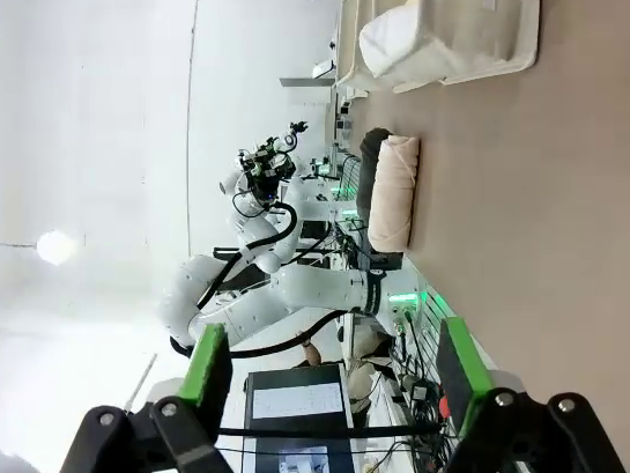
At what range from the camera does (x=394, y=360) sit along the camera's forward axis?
1297 mm

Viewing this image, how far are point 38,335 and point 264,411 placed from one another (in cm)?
383.0

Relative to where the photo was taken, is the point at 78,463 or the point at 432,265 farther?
the point at 432,265

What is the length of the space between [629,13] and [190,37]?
513.4cm

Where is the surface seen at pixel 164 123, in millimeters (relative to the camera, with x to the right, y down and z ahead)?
(-1794, -1333, 4655)

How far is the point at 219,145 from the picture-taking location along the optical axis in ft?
16.005

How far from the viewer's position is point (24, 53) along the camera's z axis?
155.88 inches

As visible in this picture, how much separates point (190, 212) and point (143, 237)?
0.660 metres

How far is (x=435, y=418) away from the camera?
93.2 cm

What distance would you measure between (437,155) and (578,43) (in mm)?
367

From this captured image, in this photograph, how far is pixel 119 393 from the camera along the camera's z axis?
10.731 ft

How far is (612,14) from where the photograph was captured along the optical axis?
0.229 metres

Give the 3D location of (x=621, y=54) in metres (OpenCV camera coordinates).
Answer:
(0.223, -0.133, 0.228)

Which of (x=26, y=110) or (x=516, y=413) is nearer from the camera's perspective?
(x=516, y=413)

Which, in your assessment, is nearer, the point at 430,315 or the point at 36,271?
the point at 430,315

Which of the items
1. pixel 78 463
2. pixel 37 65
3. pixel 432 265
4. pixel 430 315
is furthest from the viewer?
pixel 37 65

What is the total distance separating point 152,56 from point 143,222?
200.9 cm

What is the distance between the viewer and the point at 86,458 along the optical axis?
0.078 m

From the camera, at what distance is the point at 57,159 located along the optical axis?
4373 millimetres

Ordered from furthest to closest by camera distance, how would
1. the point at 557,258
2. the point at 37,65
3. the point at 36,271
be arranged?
the point at 36,271 > the point at 37,65 > the point at 557,258

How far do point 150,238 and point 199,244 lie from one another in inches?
24.17

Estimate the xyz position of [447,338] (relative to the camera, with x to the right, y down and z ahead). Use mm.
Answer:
(43, 33, 129)

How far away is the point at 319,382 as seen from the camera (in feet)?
4.852
